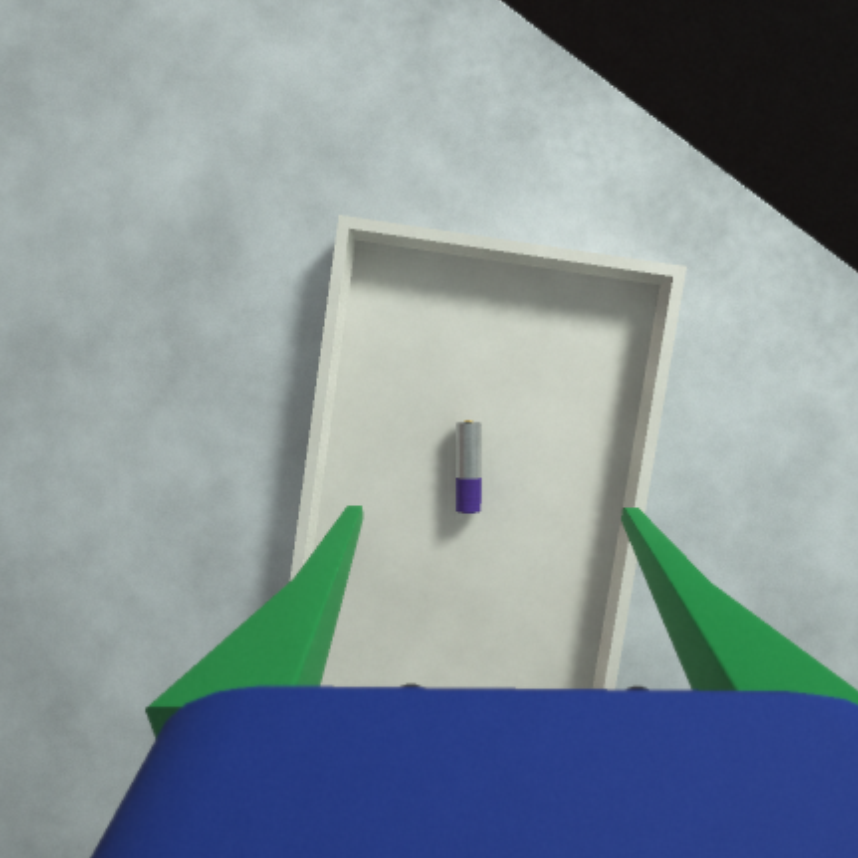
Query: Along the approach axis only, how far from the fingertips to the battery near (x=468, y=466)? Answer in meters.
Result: 0.122 meters
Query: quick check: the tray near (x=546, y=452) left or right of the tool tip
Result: Right
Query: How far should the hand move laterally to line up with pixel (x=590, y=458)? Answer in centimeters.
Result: Right 6.5 centimeters
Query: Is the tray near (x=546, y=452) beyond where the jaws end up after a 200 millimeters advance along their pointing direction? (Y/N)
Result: N
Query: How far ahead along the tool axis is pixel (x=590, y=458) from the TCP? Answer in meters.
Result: 0.137 meters
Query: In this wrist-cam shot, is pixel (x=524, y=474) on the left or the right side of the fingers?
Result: Right
